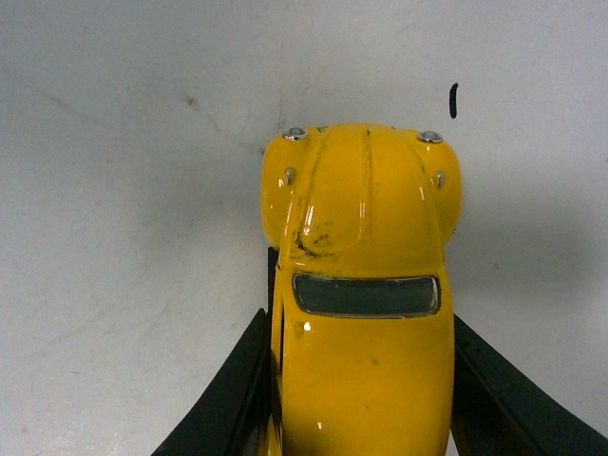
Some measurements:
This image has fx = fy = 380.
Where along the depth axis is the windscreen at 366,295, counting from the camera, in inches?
3.0 in.

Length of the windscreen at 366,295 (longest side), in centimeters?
2.9 cm.

